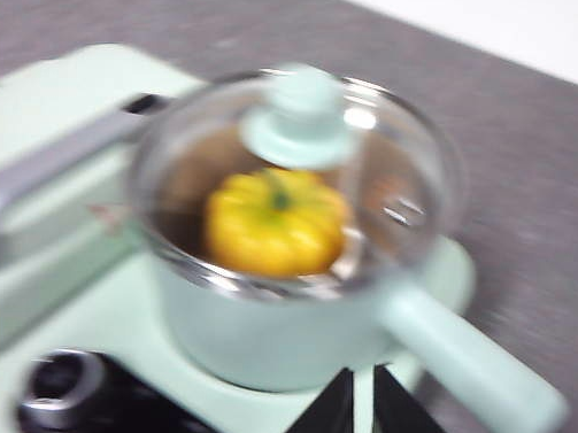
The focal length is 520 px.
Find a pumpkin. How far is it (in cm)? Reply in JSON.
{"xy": [275, 223], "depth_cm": 27.8}
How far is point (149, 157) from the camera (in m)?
0.259
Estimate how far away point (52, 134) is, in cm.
33.3
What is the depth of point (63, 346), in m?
0.272
